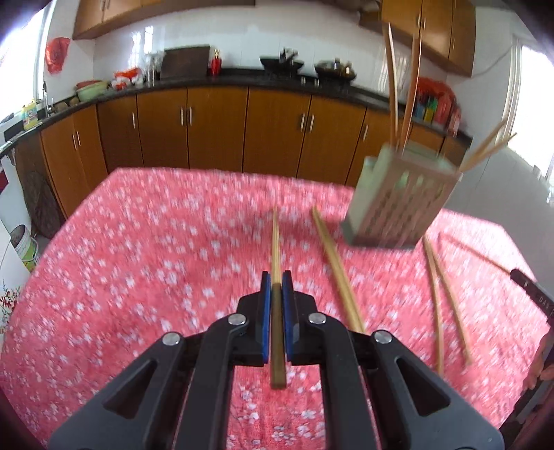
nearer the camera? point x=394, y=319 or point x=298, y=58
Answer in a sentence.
Between point x=394, y=319 and point x=298, y=58, the one that comes first in depth is point x=394, y=319.
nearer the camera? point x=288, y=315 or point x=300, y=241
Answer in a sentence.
Between point x=288, y=315 and point x=300, y=241, the one that comes first in depth is point x=288, y=315.
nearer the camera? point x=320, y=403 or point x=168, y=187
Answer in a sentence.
Between point x=320, y=403 and point x=168, y=187, the one that comes first in depth is point x=320, y=403.
